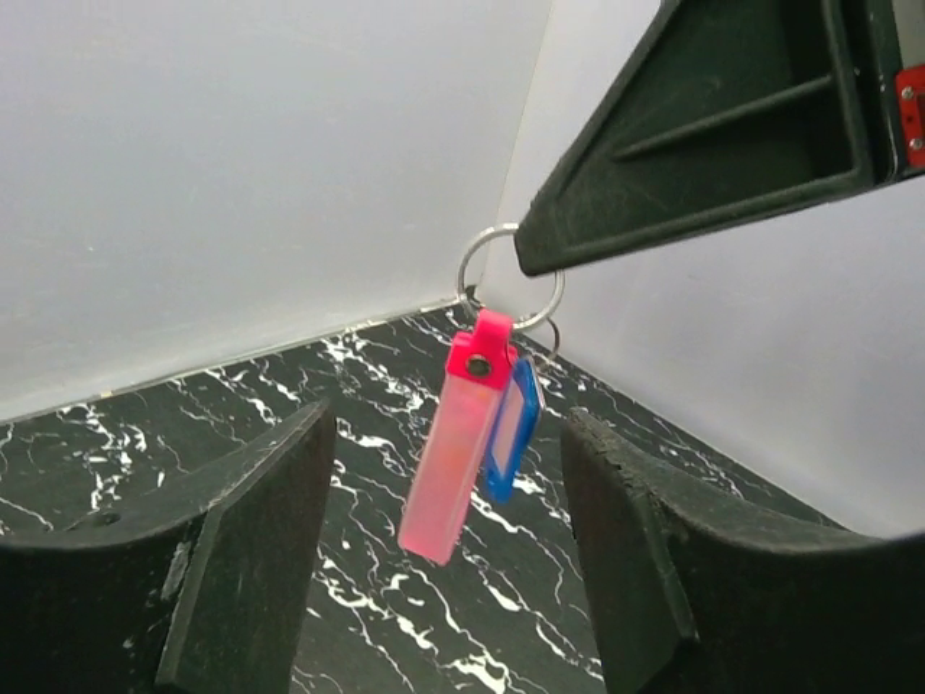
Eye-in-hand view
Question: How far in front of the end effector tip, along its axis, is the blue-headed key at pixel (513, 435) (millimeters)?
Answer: 6 millimeters

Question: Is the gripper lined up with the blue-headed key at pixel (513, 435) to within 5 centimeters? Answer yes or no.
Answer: yes

